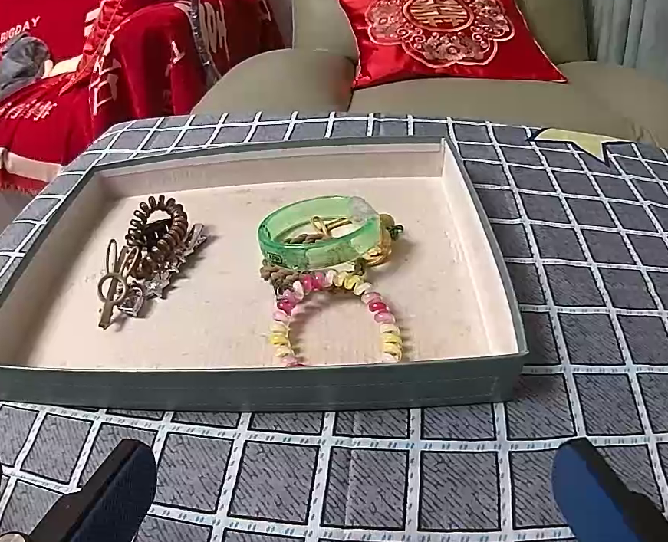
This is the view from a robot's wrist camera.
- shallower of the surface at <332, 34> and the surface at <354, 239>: the surface at <354, 239>
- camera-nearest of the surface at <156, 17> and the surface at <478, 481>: the surface at <478, 481>
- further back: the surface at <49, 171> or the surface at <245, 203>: the surface at <49, 171>
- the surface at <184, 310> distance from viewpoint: 10.3 in
